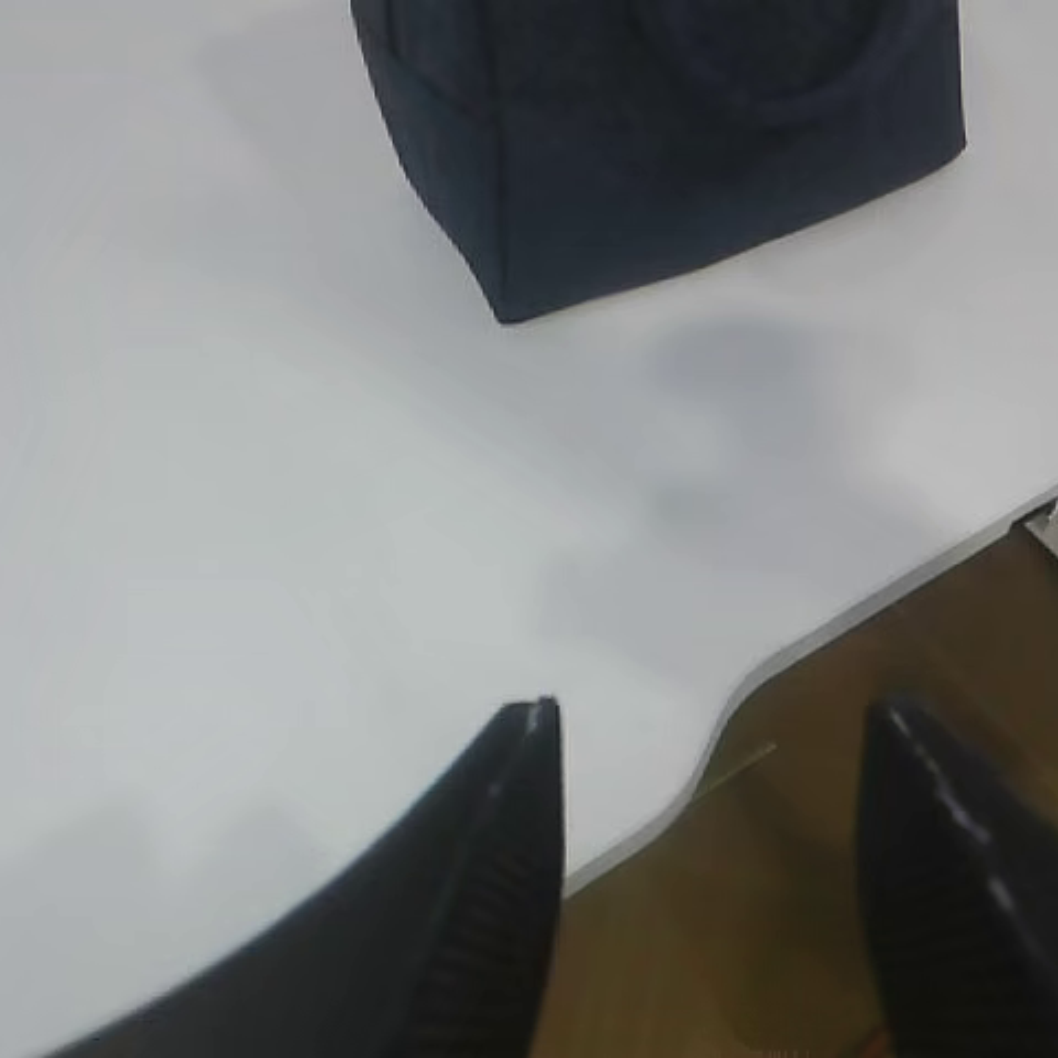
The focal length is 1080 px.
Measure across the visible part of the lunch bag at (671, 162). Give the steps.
Physical size ≈ 22.3 cm
Opposite edges: (400, 162), (948, 162)
Size in the image = 948 − 400 = 548 px
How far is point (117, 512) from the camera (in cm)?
36.3
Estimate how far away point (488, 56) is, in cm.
31.3
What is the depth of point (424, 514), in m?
0.361
